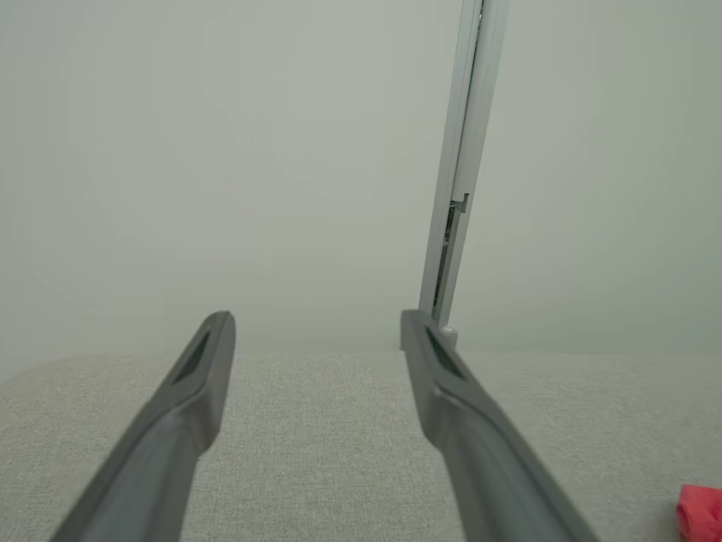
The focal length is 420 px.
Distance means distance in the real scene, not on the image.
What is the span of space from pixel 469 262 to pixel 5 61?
2.779 feet

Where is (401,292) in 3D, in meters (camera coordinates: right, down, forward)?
(0.076, 0.042, 0.819)

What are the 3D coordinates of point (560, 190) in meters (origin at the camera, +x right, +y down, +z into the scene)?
(0.358, -0.146, 0.787)

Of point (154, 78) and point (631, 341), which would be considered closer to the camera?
point (154, 78)

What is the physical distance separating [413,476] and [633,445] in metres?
0.20

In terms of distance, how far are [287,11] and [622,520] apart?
72.8 cm

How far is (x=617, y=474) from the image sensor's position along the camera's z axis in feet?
1.05

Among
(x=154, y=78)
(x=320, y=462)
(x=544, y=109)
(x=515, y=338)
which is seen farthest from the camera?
(x=515, y=338)

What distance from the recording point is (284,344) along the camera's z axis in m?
0.82

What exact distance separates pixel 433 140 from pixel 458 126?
0.05 metres

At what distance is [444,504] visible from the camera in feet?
0.91

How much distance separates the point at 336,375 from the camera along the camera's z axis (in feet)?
1.40

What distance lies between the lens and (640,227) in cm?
83.2

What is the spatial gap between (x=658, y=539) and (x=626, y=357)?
31.5 cm

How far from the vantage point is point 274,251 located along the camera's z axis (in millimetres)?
760

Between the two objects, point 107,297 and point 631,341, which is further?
point 631,341

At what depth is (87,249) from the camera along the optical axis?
714 millimetres

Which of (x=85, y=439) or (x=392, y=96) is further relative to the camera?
(x=392, y=96)

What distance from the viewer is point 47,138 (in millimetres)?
647

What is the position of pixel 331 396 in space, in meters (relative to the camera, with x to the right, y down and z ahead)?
(-0.028, 0.119, 0.390)

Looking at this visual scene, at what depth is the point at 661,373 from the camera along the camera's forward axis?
49.7 cm

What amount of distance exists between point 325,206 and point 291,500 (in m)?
0.55

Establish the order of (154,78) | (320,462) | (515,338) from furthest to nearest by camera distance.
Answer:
(515,338)
(154,78)
(320,462)
